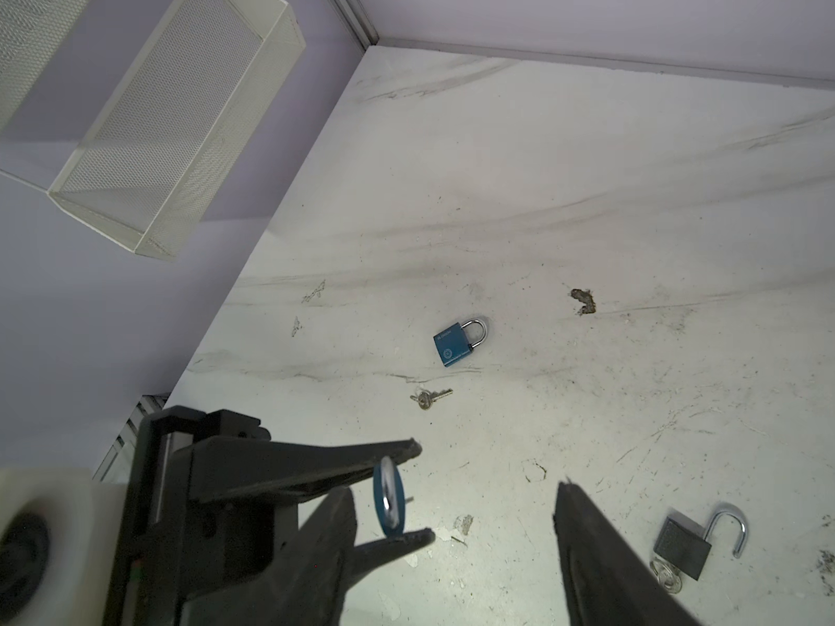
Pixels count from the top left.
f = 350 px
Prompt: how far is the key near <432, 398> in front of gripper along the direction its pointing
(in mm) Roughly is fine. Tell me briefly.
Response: About 254 millimeters.

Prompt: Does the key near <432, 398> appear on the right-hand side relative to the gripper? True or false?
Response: false

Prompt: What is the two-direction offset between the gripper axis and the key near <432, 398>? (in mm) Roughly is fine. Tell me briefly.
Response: You'd move 17 millimeters to the left and 186 millimeters down.

